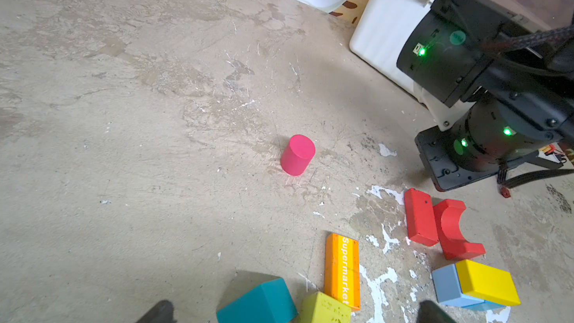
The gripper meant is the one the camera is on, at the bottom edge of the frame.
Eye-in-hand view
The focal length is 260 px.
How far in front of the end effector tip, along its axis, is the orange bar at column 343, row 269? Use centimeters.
10.9
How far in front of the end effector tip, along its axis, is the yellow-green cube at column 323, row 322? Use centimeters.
6.1
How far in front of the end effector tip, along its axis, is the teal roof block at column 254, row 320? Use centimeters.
5.8
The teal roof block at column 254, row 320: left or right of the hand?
left
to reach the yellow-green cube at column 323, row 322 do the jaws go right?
yes
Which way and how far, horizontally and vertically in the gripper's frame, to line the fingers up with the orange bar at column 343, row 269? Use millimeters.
44 right; 92 down
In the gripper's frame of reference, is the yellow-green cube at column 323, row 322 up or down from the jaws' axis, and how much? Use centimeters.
9.0 down
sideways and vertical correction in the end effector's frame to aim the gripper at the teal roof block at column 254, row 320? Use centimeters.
2.7 left; 8.3 down
